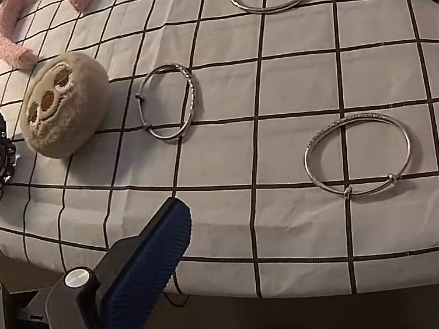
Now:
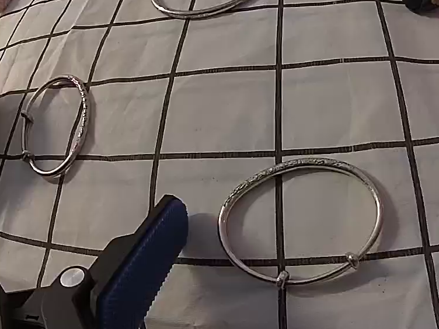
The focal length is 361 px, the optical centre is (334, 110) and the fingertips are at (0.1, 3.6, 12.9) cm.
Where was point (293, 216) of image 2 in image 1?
[353, 151]
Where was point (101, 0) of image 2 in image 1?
out of view
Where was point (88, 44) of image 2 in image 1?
[183, 37]
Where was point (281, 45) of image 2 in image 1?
[338, 33]
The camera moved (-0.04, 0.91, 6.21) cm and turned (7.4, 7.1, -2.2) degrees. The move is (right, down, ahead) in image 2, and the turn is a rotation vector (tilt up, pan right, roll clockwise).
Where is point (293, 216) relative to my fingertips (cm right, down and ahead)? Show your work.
Match in image 1: (353, 151)
Lens distortion: too large to triangulate
Estimated depth ≈ 11.3 cm
Right of the camera = (x − centre x) × depth ÷ focal length = (293 − 334) × 11.3 ÷ 361 = -1.3 cm
Down from the camera = (y − centre y) × depth ÷ focal length = (216 − 110) × 11.3 ÷ 361 = 3.3 cm
From the fingertips = (right, down, depth) − fingertips = (-1.3, 3.3, 11.3) − (0.1, 3.6, 12.9) = (-1.4, -0.3, -1.6) cm
Would closing now pinch that exact spot? yes
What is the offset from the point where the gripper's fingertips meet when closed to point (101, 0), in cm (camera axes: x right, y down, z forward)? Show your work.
Match in image 1: out of view, so can't triangulate
Estimated depth ≈ 17.2 cm
Right of the camera ≈ -13.7 cm
Down from the camera ≈ -6.5 cm
From the fingertips = (right, down, depth) − fingertips = (-13.7, -6.5, 17.2) − (0.1, 3.6, 12.9) = (-13.8, -10.1, 4.3) cm
Would closing now pinch that exact spot? no
